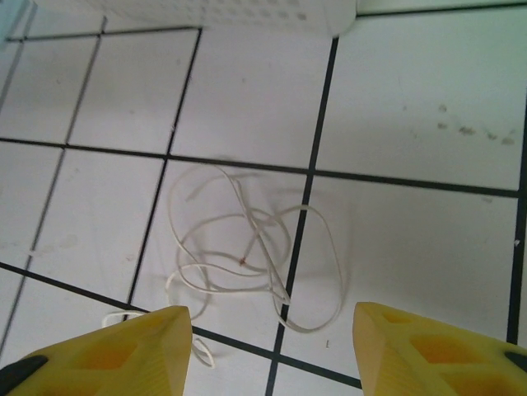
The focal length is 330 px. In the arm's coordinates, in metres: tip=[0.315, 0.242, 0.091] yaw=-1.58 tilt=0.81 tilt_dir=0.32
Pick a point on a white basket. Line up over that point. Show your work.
White basket: pixel (326, 16)
Spot straight below the gripper: (321, 310)
Offset right in the image ≈ 0.020 m
Offset up in the image ≈ 0.146 m
Image right, in the arm's axes = (cos(yaw), sin(yaw)) = (cos(-1.58), sin(-1.58)) = (-0.009, -1.000)
Image up, in the arm's axes = (-sin(yaw), cos(yaw)) = (1.000, -0.009)
Move = offset right * image right + offset up * image up = 0.020 * (-0.009, -1.000) + 0.146 * (1.000, -0.009) = (0.146, -0.021) m
Target = tip + move = (0.315, 0.242) + (0.146, -0.021) = (0.461, 0.221) m
Distance to move = sqrt(0.146^2 + (-0.021)^2) = 0.148 m
Lined up already (within 0.02 m)? 0.148 >= 0.02, so no
